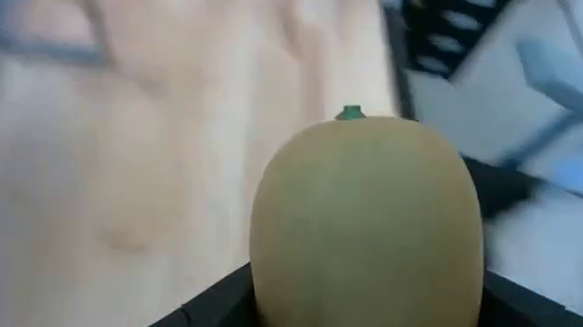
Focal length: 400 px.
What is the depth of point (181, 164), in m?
0.298
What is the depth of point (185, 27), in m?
0.360
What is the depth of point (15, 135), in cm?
27.4
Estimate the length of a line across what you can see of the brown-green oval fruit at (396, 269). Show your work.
True span ≈ 4.9 cm
Endpoints: (252, 269), (482, 269)
Span in pixels = 482 − 252 = 230 px
